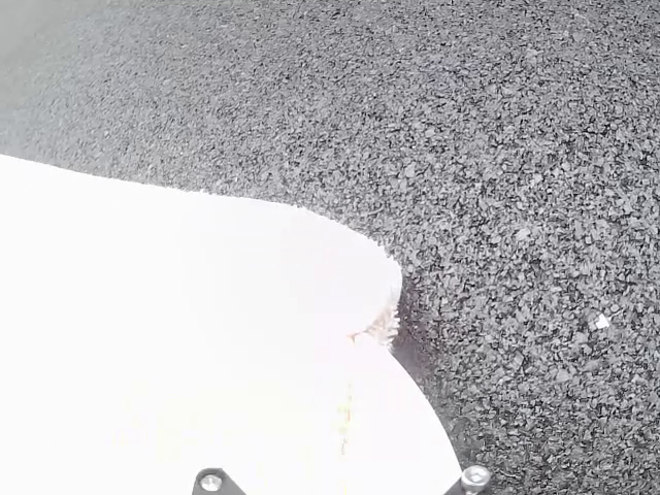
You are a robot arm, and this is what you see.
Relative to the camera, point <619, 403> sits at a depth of 0.09 meters.
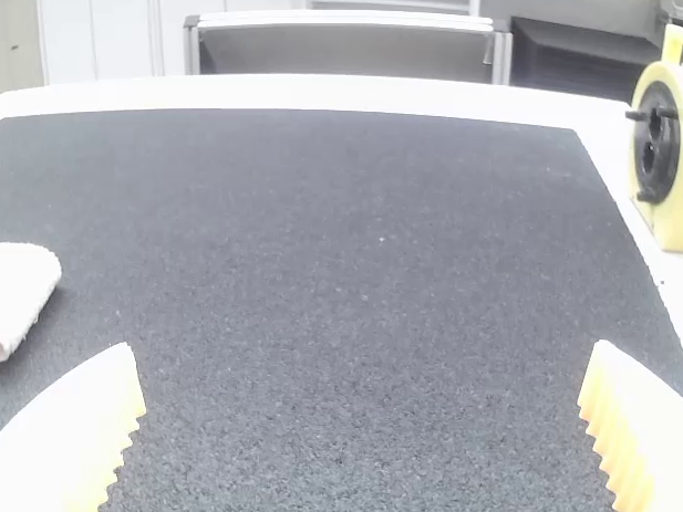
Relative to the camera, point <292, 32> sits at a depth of 1.40 meters.
